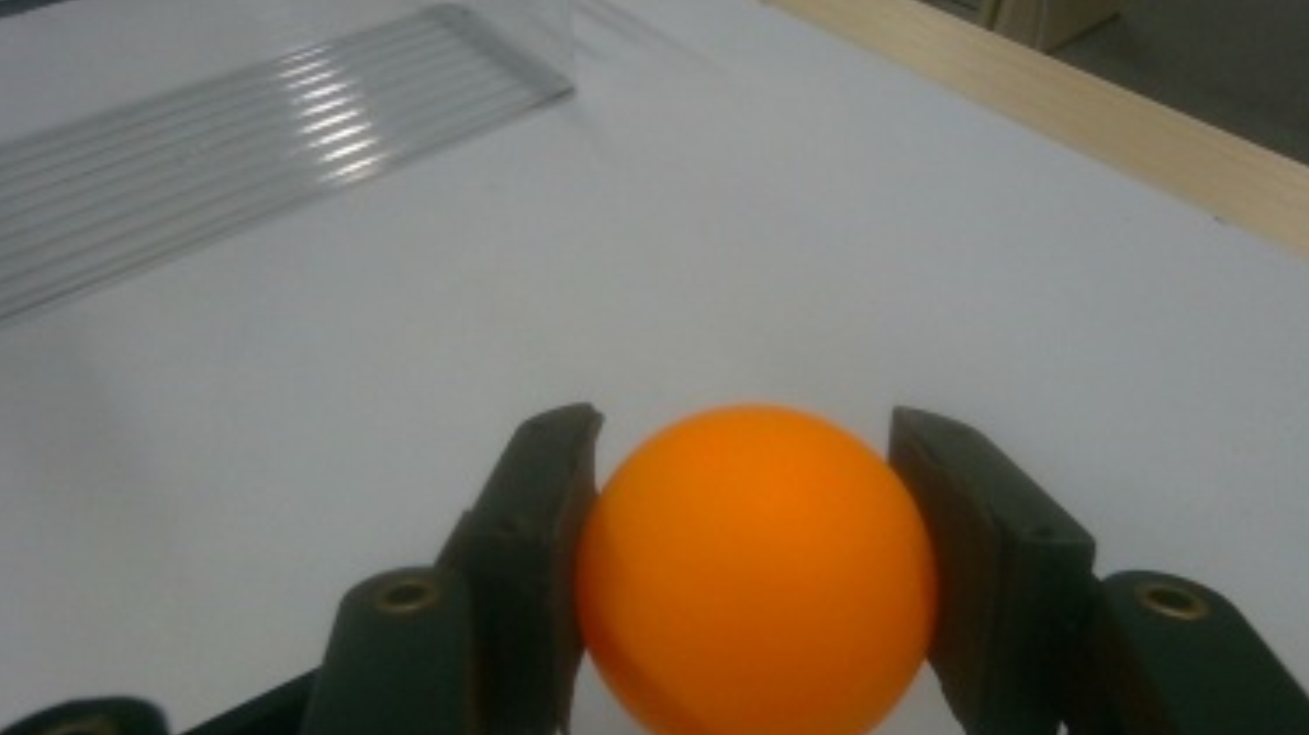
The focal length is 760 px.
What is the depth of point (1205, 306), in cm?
21.5
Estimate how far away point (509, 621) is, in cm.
6.9
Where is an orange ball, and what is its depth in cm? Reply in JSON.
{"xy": [757, 561], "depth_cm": 6.3}
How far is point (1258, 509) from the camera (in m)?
0.174
